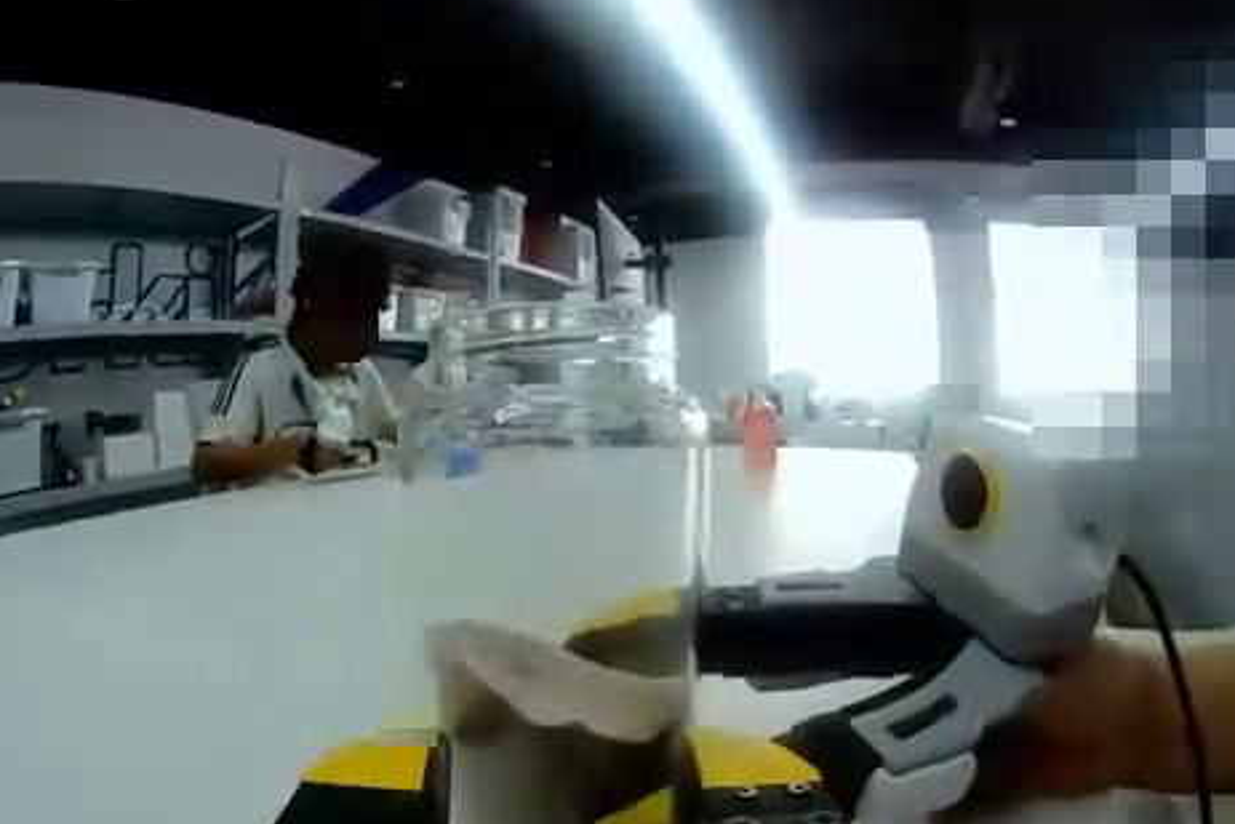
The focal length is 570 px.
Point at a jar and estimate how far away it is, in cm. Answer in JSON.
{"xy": [550, 462], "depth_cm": 9.6}
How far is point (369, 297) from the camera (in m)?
1.18
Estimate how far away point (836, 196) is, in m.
4.21
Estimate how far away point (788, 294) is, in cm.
465.8
